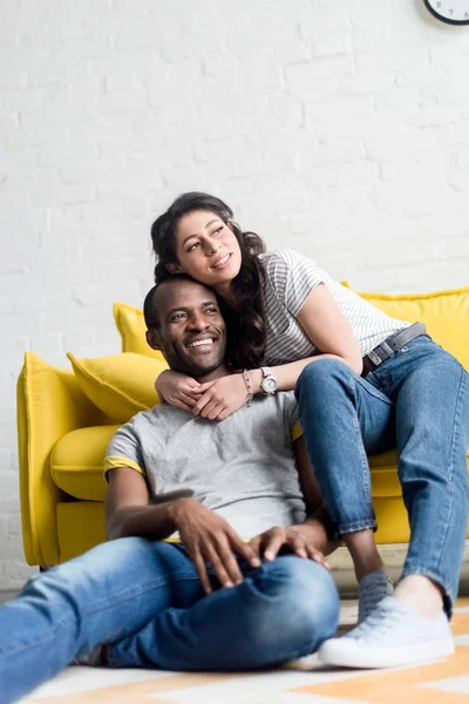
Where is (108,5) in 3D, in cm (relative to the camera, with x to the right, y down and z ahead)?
(-47, -128, 323)

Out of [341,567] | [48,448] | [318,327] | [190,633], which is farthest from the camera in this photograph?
[341,567]

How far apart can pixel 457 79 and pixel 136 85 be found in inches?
44.9

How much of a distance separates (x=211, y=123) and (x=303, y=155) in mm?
352

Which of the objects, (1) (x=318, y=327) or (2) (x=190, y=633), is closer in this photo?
(2) (x=190, y=633)

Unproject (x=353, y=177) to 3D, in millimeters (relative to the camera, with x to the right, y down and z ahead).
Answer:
(412, -603, 3023)

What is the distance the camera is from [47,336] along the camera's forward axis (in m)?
3.14

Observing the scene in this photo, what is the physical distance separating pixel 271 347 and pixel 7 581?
167 centimetres

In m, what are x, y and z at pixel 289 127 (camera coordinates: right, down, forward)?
(0.19, -0.79, 3.07)

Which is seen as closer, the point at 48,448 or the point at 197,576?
the point at 197,576

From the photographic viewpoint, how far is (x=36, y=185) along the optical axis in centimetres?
321

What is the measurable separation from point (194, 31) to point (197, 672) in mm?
2466

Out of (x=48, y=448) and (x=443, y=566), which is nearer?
(x=443, y=566)

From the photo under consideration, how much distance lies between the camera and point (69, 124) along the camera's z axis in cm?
321

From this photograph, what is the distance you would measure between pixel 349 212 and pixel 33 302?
118 cm

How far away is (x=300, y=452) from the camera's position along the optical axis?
1641 millimetres

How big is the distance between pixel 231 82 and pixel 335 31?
41 centimetres

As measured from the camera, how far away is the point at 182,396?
172 centimetres

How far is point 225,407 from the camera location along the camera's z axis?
167 centimetres

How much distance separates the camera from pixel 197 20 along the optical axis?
316cm

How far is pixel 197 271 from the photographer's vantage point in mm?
1848

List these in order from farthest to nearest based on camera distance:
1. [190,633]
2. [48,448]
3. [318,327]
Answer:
[48,448] → [318,327] → [190,633]

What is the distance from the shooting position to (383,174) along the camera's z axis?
300 centimetres
